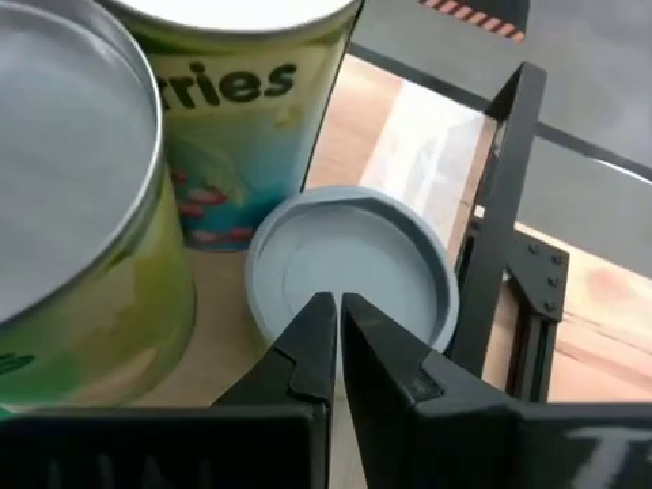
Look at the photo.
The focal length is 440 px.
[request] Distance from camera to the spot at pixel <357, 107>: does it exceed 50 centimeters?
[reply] No
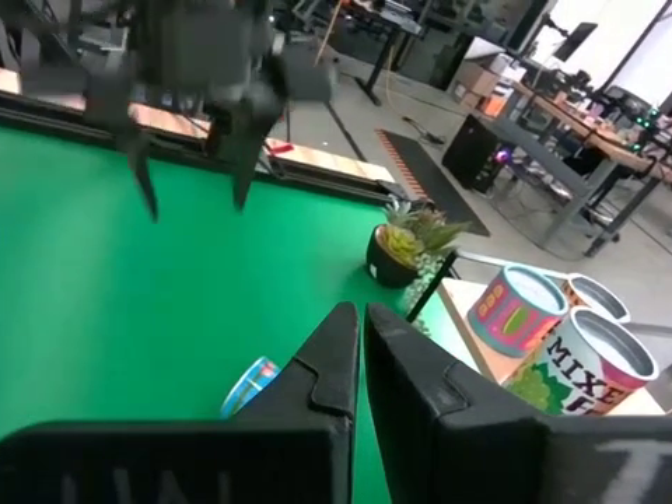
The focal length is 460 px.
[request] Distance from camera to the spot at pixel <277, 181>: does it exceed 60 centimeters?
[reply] Yes
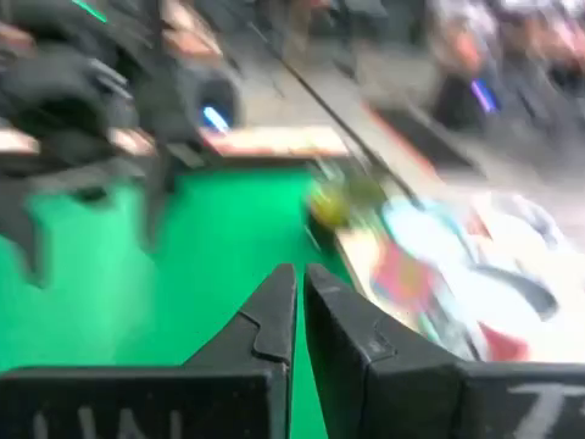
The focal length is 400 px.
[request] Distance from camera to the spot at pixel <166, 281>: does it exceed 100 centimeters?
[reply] No
